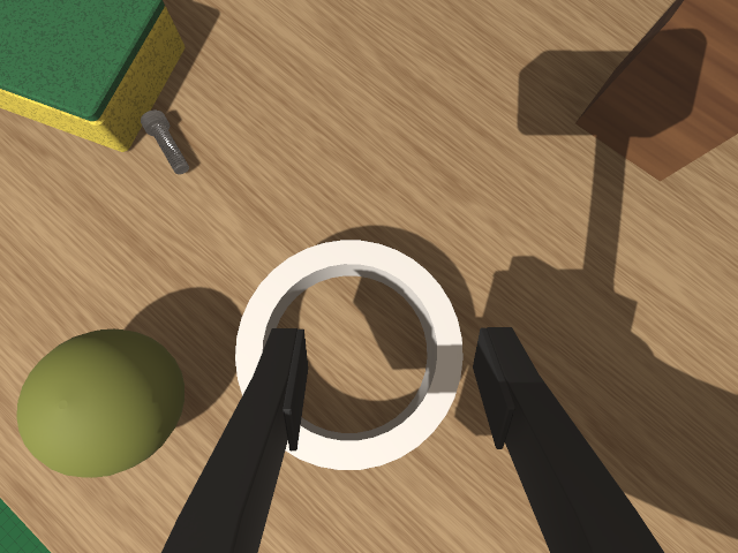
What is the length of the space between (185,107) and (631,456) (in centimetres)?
29.0

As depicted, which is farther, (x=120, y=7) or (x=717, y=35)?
(x=120, y=7)

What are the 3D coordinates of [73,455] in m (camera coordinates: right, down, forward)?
(-0.101, 0.061, 0.148)

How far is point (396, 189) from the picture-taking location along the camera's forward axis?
0.759 ft

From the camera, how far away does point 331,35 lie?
0.251 metres

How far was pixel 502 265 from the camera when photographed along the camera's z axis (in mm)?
225

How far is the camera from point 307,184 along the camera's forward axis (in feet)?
0.752

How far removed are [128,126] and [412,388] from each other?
0.194 metres

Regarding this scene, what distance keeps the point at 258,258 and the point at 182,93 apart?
0.104 m

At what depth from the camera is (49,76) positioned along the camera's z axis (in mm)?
197

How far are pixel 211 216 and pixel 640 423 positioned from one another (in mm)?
238

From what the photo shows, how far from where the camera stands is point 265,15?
25.1cm

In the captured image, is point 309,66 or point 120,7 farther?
point 309,66

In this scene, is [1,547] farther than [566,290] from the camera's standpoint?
Yes

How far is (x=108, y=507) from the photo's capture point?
190 mm

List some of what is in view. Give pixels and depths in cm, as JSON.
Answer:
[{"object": "block", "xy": [672, 90], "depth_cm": 19.6}, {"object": "sponge", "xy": [87, 63], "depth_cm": 19.9}, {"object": "ball", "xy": [100, 403], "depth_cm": 14.9}, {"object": "bolt", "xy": [164, 139], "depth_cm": 22.0}]

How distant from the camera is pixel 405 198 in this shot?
230mm

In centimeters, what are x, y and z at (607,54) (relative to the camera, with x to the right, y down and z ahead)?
(14.2, -13.3, 25.8)
